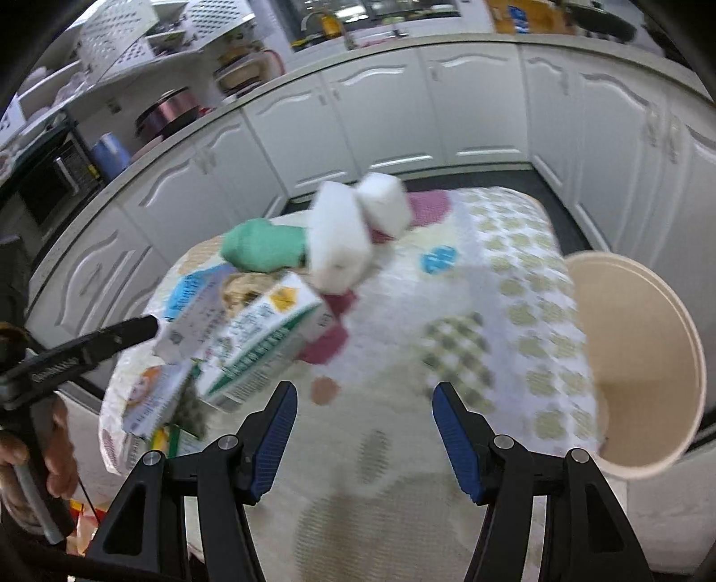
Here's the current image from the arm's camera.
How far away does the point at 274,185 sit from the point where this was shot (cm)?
136.2
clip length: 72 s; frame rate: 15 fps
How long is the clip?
The clip is 72 seconds long.
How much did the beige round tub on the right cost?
The photo can't show what the tub cost, so I can't tell.
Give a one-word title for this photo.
Kitchen
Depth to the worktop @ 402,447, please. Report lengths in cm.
14.8
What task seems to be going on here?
Someone seems to be using a hand-held gripper to handle the items piled on a table.
